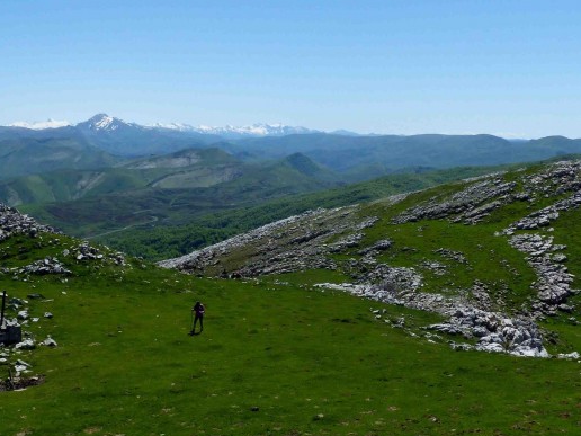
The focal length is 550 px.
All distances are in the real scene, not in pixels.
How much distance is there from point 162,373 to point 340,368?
15616mm

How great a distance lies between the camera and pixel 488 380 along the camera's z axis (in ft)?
149

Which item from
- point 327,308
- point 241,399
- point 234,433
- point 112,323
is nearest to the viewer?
point 234,433

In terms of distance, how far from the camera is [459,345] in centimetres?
5915

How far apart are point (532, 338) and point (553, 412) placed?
30.2m

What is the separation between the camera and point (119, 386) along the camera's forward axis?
4362cm

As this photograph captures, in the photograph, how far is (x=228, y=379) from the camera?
46.2 meters

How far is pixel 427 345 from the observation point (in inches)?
2294

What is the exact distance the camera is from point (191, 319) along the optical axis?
2597 inches

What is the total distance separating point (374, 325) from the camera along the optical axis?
67484 mm

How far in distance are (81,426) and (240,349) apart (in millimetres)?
21209

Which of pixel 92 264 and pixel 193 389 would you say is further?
pixel 92 264

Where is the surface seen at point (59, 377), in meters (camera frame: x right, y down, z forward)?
(-19.23, 13.32, 45.59)

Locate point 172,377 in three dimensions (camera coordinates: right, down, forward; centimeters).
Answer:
(-987, 1343, 4619)

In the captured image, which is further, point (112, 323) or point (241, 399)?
point (112, 323)

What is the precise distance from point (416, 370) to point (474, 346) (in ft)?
46.2

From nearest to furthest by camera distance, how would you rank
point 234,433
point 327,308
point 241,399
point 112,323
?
point 234,433 < point 241,399 < point 112,323 < point 327,308

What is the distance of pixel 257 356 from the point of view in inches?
2096

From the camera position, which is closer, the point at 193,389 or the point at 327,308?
the point at 193,389

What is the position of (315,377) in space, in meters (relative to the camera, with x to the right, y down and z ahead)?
(2.13, 13.52, 46.76)

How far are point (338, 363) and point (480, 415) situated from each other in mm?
16627

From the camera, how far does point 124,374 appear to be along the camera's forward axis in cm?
4673

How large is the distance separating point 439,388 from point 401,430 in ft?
34.7
